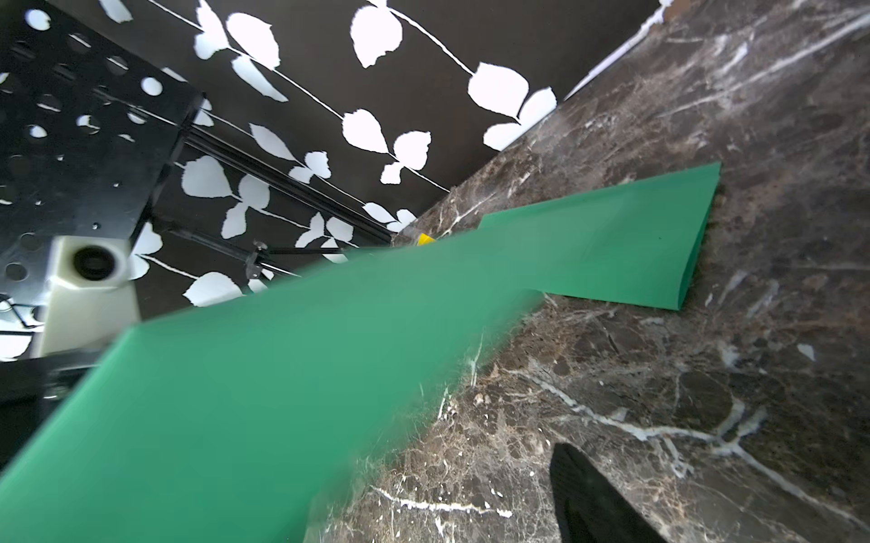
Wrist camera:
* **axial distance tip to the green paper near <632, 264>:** 16.3 centimetres
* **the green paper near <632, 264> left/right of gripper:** Right
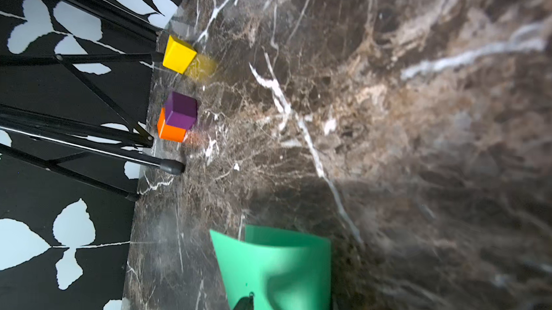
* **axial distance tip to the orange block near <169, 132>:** 22.1 centimetres
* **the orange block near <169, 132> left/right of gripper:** Left
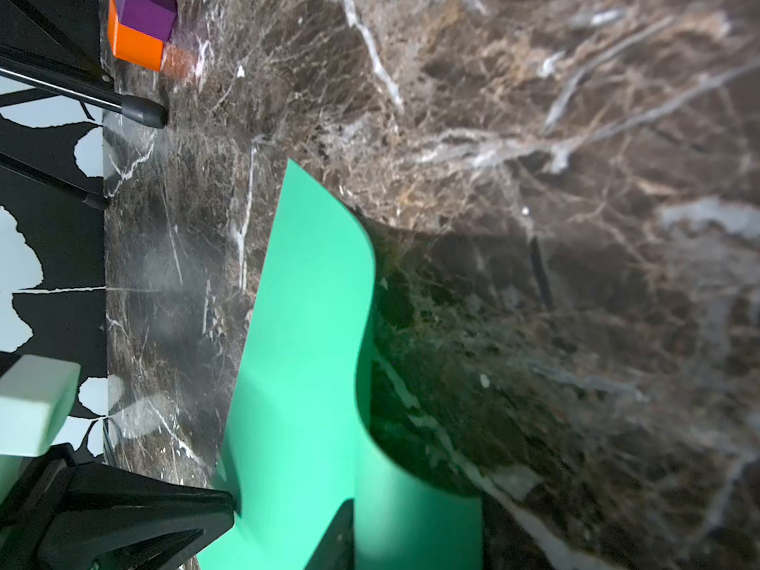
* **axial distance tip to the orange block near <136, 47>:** 25.3 centimetres
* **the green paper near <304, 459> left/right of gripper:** Left
